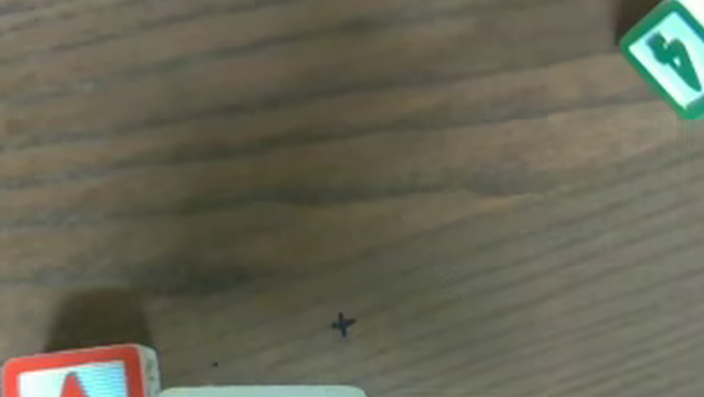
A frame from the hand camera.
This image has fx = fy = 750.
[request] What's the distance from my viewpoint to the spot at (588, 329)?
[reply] Approx. 20.0 cm.
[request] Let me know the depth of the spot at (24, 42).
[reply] Approx. 19.5 cm.
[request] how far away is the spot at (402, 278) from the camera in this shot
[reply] Approx. 19.6 cm.
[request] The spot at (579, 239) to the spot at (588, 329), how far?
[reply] Approx. 2.4 cm.
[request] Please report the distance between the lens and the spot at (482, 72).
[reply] Approx. 21.3 cm.
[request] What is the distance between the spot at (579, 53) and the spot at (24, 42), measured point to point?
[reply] Approx. 15.3 cm.
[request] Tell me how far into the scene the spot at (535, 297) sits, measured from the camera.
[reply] Approx. 20.0 cm.
